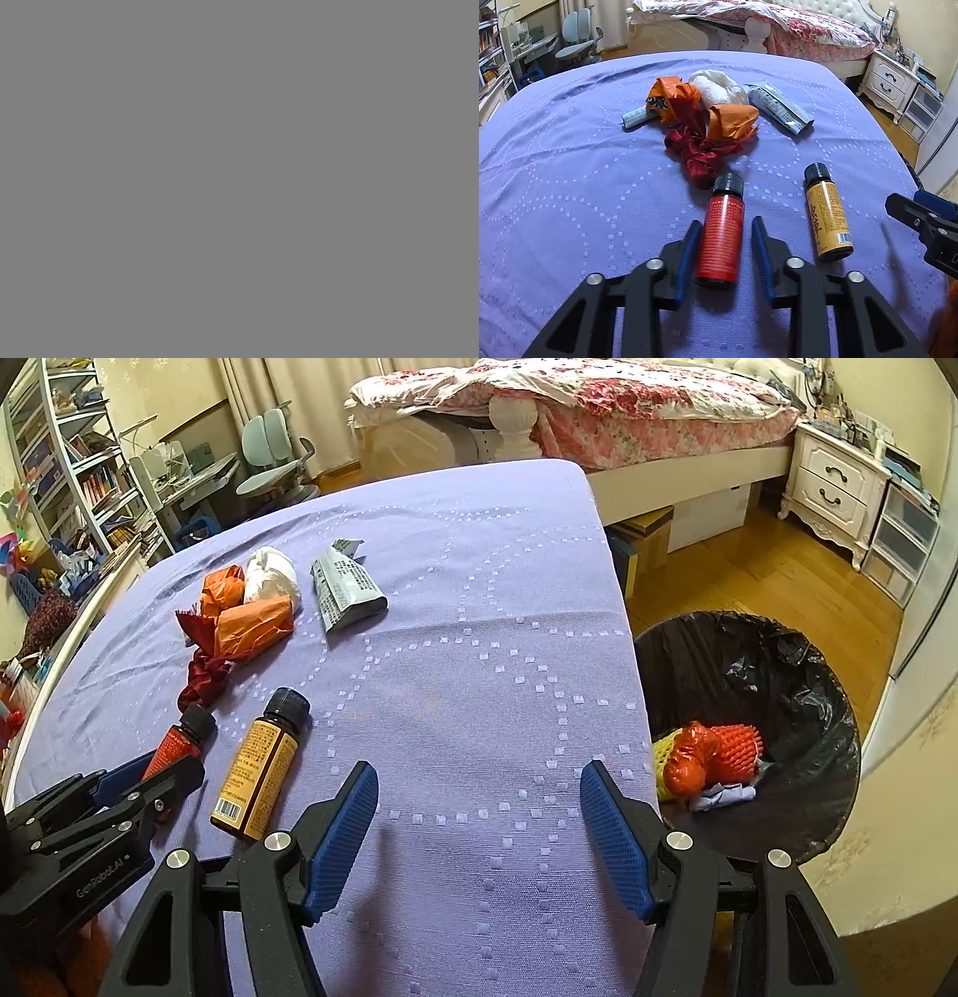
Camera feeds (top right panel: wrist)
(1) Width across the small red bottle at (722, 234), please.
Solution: 2.2 centimetres.
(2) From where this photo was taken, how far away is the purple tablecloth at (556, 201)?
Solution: 12.7 centimetres.
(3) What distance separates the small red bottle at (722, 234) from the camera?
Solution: 10.4 centimetres.
